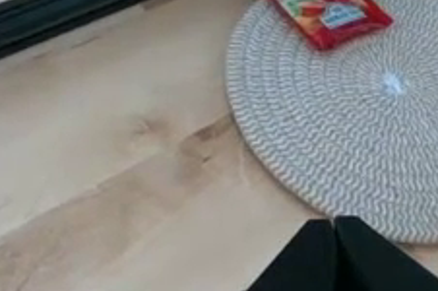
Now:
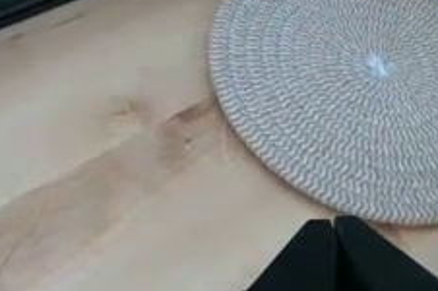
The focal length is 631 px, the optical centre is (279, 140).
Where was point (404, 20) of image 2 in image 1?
[419, 38]
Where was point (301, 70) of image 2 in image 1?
[317, 89]
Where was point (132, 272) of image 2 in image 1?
out of view
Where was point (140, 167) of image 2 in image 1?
[158, 186]
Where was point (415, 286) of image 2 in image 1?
on the gripper
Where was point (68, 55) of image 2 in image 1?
[88, 75]
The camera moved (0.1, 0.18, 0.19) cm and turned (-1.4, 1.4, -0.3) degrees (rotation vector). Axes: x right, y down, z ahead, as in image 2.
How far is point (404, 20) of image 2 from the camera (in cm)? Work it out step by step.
In image 1: (419, 38)
Lens distortion: small
With the camera's turn undone = (419, 38) rotated by (1.4, -1.4, 0.3) degrees = (404, 23)
Disparity in y = 23 - 20 = 3 px, too small to triangulate
Depth by eye ≈ 40.3 cm
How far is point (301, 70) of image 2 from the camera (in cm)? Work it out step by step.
In image 1: (317, 89)
Lens distortion: small
With the camera's turn undone = (317, 89) rotated by (1.4, -1.4, 0.3) degrees = (302, 74)
Disparity in y = 74 - 70 = 4 px, too small to triangulate
Depth by eye ≈ 35.9 cm
